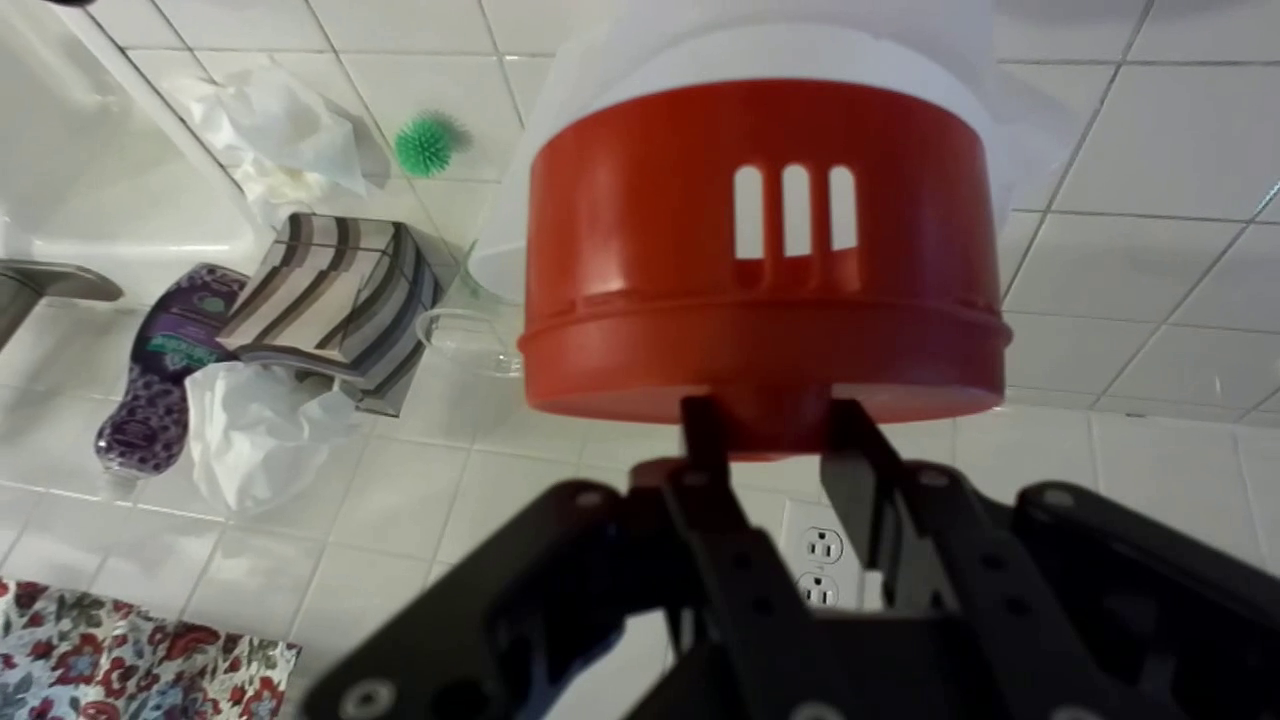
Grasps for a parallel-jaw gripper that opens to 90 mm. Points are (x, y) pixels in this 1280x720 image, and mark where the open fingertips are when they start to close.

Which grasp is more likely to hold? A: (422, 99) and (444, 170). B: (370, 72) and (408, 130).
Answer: A

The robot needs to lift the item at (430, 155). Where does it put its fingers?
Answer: [[389, 114], [469, 157]]

